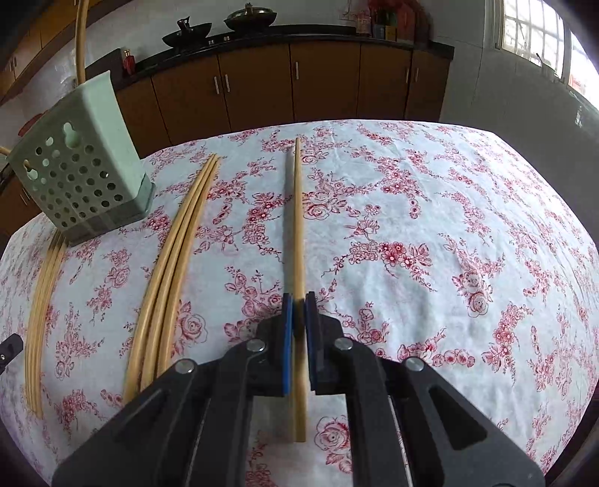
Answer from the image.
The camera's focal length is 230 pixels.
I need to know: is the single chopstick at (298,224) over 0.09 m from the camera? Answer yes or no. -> yes
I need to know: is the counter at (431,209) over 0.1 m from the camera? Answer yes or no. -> yes
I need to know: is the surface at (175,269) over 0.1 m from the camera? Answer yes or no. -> yes
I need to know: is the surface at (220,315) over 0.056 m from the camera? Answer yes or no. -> yes
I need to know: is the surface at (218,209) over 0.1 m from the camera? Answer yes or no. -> yes
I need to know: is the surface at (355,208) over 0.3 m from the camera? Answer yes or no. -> no
